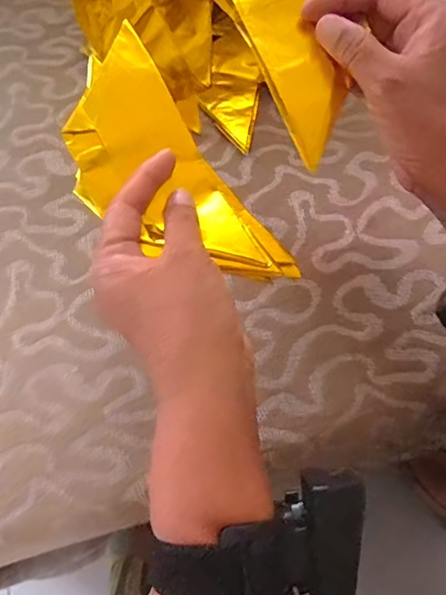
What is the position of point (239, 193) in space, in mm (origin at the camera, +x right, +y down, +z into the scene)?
(14, -90, 399)

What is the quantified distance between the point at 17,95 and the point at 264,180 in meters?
0.26

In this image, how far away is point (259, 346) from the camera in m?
0.35

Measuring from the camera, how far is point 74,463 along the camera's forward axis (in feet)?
1.08

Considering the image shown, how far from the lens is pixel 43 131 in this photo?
17.18 inches

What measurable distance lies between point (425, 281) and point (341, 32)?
18.8 centimetres

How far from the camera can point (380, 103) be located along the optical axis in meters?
0.26

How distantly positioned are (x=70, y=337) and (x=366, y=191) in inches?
10.54

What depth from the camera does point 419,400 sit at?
351 mm

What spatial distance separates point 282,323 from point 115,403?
0.14 meters

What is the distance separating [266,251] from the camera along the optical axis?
0.951 feet

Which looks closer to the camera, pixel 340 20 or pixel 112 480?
pixel 340 20

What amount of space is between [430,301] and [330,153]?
15.6 cm

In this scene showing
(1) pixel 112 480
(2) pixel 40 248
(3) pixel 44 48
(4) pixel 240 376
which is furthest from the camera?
(3) pixel 44 48

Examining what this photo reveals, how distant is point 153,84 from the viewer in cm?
28.5

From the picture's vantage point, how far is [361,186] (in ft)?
1.28

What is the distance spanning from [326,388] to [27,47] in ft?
1.45

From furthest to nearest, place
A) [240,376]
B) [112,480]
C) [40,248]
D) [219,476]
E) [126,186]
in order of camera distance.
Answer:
[40,248] → [112,480] → [126,186] → [240,376] → [219,476]

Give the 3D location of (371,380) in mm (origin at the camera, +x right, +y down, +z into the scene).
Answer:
(110, 62, 343)

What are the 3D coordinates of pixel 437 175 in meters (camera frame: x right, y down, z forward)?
(0.122, -0.069, 0.262)

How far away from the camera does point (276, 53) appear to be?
28.3 centimetres

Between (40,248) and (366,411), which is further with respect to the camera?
(40,248)

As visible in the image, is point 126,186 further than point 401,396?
No
